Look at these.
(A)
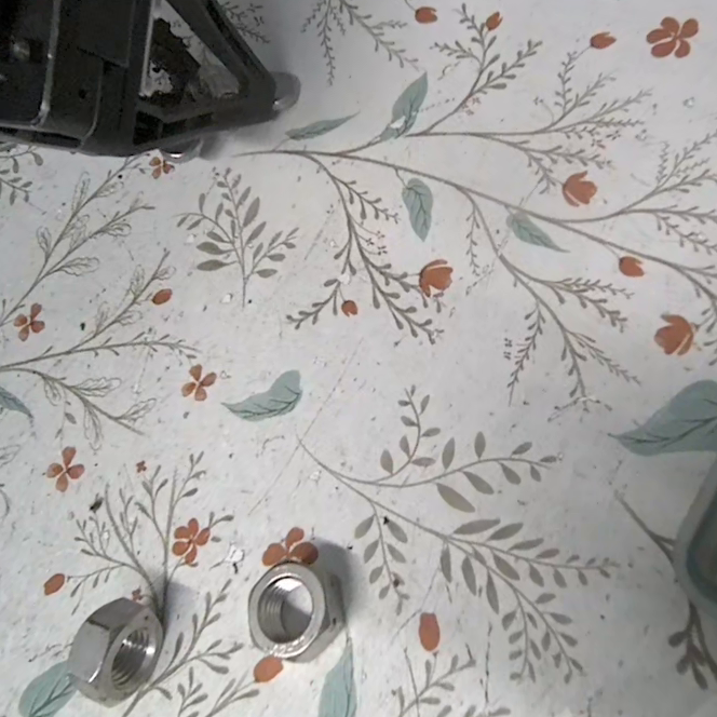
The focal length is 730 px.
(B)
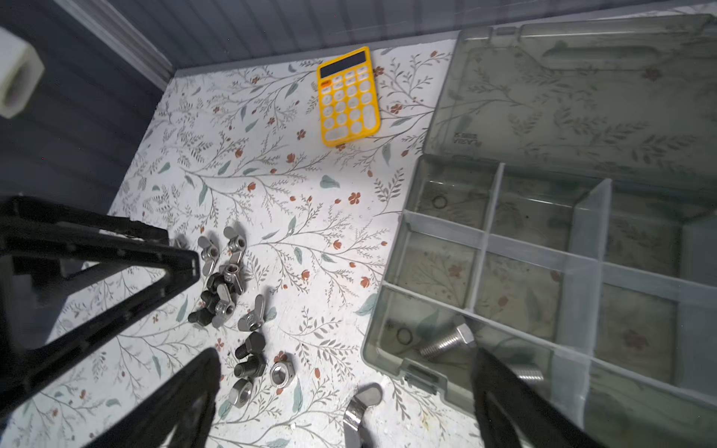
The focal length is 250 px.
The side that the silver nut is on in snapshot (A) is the left.
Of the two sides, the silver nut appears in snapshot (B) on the left.
